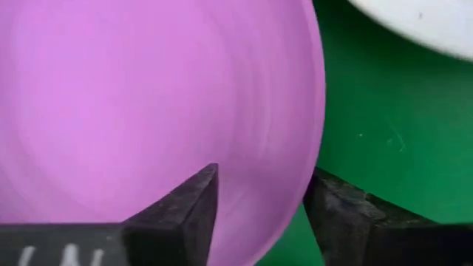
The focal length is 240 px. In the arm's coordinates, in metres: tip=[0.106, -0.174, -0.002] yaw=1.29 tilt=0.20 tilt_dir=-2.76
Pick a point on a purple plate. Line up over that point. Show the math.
Purple plate: at (155, 88)
Going straight down, the gripper lands at: (260, 177)
Error right in the picture ≈ -0.051 m
Error up in the picture ≈ 0.040 m
Picture right, in the arm's axes = (cos(yaw), sin(yaw)) = (cos(1.29), sin(1.29)) = (0.277, 0.961)
Picture up, in the arm's axes = (-sin(yaw), cos(yaw)) = (-0.961, 0.277)
Move = error right × picture right + error up × picture up = -0.051 × (0.277, 0.961) + 0.040 × (-0.961, 0.277) = (-0.053, -0.038) m
New position = tip + move = (0.106, -0.174) + (-0.053, -0.038) = (0.053, -0.212) m
Distance to move = √((-0.053)² + (-0.038)²) = 0.065 m
Lined up to begin with (within 0.02 m)? 0.065 ≥ 0.02, so no
